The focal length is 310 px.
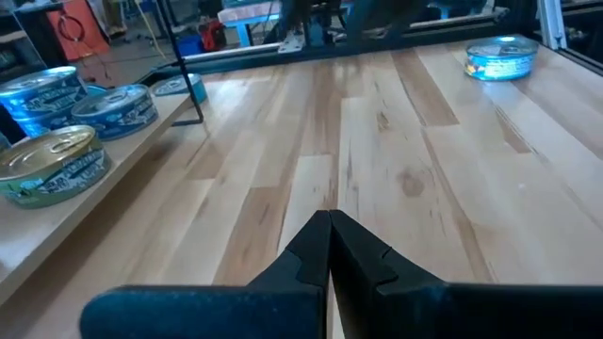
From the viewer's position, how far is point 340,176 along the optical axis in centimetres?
29.4

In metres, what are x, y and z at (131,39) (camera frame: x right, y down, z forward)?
(-2.807, -2.178, 4.940)

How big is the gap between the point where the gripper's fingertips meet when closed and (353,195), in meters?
0.164

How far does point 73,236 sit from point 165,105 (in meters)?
0.193

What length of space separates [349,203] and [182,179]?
18.8 centimetres

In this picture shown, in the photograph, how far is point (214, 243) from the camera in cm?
25.0

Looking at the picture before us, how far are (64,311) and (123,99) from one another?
0.231 m

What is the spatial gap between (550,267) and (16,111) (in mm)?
515

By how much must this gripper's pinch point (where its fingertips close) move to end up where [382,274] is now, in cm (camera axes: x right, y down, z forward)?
(0.6, 0.2, -4.7)

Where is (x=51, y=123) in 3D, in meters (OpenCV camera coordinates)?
(-0.295, -0.057, 0.353)

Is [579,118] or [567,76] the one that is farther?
[567,76]

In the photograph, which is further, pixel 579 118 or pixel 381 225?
pixel 579 118

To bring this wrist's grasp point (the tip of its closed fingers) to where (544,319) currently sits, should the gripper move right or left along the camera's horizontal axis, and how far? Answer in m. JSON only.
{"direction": "right", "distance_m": 0.019}

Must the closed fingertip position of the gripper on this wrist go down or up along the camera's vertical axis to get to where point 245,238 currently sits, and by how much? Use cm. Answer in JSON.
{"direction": "down", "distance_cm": 3.5}

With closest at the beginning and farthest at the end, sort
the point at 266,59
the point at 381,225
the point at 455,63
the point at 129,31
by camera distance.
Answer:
the point at 381,225
the point at 455,63
the point at 266,59
the point at 129,31

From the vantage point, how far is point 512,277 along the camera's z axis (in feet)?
0.609

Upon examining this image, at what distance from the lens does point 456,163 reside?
28.1 cm

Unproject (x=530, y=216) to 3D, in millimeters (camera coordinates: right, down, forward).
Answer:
(165, 32, 219)

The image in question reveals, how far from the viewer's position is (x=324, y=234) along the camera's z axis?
8.3cm

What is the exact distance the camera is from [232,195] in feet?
0.979

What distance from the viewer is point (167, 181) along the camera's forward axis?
0.337 meters

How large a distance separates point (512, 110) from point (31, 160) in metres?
0.472

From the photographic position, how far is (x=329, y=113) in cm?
40.7

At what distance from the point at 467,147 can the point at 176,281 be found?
285 millimetres

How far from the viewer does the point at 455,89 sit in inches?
15.82

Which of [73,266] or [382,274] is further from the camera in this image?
[73,266]

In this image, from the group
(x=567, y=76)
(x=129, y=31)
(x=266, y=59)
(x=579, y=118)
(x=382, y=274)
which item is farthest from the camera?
(x=129, y=31)
